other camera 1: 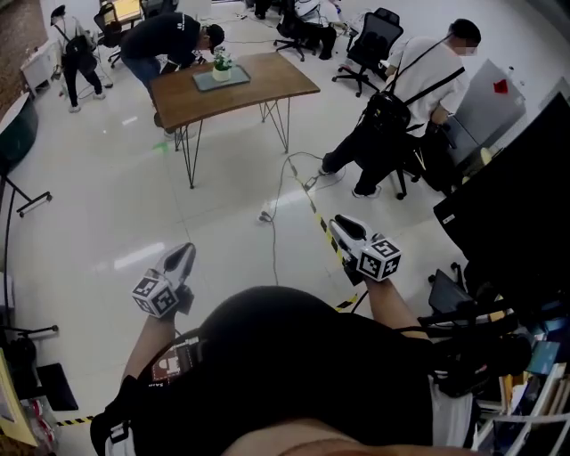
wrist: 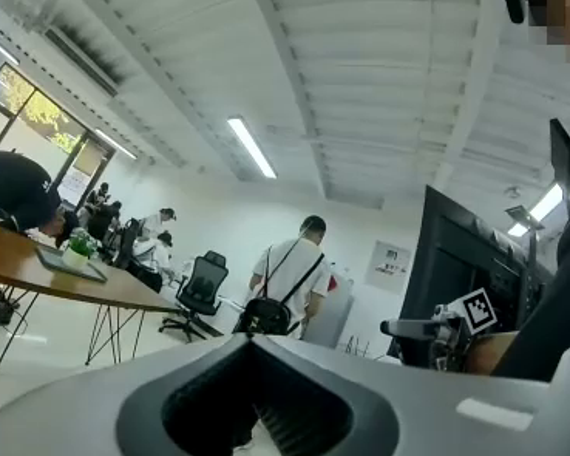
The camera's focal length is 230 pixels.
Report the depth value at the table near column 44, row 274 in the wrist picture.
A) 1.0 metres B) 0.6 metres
B

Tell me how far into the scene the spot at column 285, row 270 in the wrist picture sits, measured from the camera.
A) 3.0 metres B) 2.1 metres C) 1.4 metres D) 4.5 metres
C

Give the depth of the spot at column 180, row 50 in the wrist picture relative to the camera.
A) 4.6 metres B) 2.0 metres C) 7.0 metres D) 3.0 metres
B

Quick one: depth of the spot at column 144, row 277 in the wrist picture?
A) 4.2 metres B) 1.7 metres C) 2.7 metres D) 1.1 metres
C

